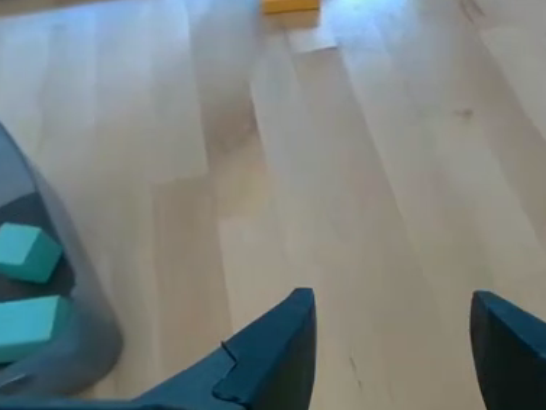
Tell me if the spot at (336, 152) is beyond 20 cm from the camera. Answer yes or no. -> Yes
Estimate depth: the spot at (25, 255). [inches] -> 13.8 in
